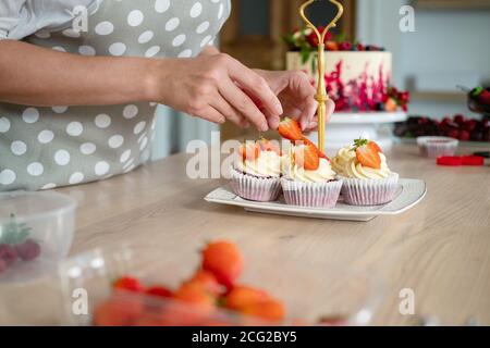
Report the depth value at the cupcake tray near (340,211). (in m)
Depth: 1.18 meters.

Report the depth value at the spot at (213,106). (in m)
Depth: 1.27 meters.

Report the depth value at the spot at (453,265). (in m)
Depth: 1.05 meters.

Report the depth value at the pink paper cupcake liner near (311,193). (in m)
Depth: 1.21 meters.

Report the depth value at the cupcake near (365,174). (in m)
Depth: 1.24 meters.

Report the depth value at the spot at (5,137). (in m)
Depth: 1.40 meters.

